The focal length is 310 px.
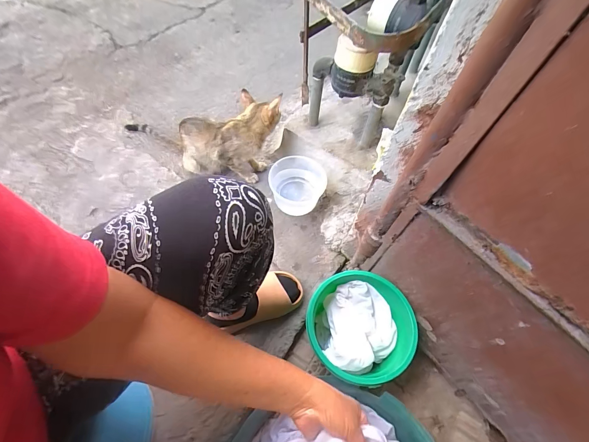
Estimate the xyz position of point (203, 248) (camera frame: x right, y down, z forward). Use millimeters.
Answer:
(-87, 26, 292)

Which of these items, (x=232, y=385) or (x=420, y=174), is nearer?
(x=232, y=385)

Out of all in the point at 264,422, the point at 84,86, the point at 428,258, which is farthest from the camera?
the point at 84,86

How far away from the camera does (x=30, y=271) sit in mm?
188

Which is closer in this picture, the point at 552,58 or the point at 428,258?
the point at 552,58

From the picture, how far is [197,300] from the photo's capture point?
0.324 meters

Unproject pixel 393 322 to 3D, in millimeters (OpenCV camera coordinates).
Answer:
(195, 200, 603)

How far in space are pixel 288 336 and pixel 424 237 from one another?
362 mm

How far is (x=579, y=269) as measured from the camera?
305mm

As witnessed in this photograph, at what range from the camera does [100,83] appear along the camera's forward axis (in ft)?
3.453

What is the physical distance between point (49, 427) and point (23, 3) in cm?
164.3

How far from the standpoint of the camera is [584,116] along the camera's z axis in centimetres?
25.0

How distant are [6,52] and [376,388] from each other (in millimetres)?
1573

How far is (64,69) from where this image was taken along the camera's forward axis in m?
1.076

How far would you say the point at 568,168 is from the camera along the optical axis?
27.3 cm

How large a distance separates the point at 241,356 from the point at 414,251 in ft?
1.048

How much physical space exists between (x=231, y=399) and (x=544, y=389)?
0.430m

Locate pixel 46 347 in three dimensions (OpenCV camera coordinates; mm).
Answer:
(-196, 100, 243)

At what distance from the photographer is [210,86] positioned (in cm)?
108.6

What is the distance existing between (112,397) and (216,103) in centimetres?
88.3

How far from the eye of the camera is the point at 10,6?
1227mm

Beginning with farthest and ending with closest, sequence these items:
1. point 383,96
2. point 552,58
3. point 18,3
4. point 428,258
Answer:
point 18,3 > point 383,96 > point 428,258 > point 552,58

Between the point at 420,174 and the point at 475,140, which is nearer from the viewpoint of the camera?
the point at 475,140
